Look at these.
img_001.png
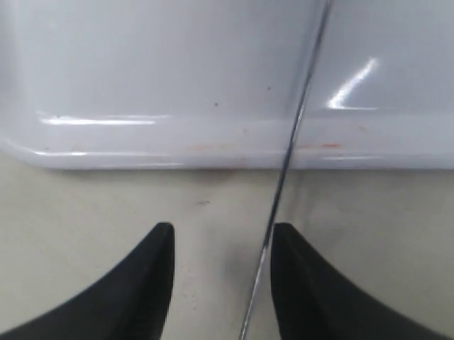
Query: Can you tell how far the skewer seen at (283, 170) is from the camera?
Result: 139mm.
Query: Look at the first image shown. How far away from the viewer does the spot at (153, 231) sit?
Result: 107mm.
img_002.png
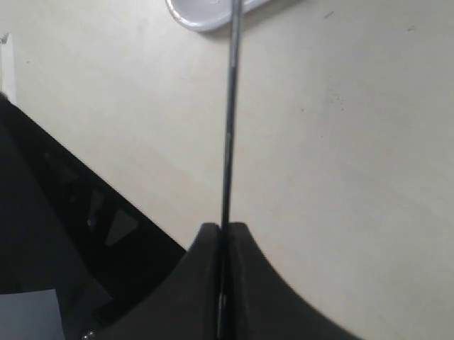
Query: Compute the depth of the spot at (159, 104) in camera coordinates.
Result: 234mm.
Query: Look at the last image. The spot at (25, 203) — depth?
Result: 342mm.
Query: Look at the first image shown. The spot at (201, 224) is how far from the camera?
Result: 147mm.
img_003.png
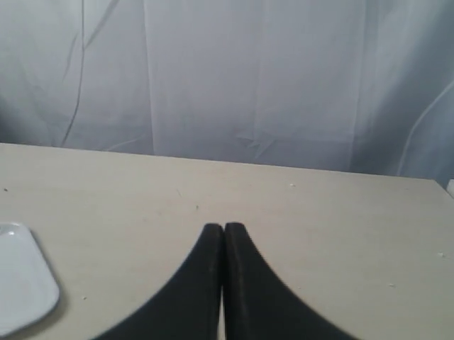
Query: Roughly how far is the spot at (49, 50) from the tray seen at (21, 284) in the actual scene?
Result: 630mm.
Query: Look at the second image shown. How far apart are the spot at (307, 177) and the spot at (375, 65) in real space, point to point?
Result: 64mm.
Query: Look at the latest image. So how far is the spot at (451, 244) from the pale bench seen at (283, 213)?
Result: 239mm.
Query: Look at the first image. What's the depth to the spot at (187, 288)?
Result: 155mm.
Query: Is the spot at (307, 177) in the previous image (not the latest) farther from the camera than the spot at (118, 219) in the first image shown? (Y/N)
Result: Y.
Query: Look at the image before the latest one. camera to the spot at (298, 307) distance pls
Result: 70mm.
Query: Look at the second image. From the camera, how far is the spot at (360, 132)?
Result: 171mm.
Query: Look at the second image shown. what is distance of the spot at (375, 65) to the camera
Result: 167mm.
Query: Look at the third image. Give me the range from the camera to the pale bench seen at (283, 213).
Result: 561mm.
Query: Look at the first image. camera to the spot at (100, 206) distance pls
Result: 150mm.
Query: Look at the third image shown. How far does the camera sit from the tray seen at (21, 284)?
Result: 384mm.
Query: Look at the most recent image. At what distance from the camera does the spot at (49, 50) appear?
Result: 838mm.
